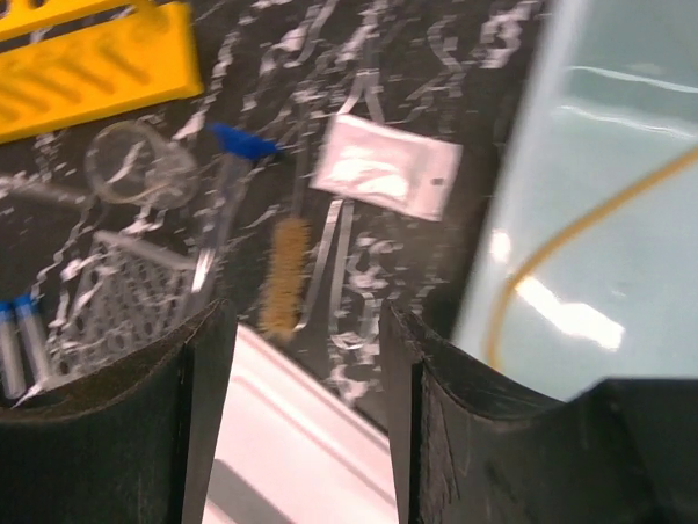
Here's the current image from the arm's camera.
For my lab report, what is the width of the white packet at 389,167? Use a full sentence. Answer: The white packet at 389,167 is roughly 58 millimetres across.
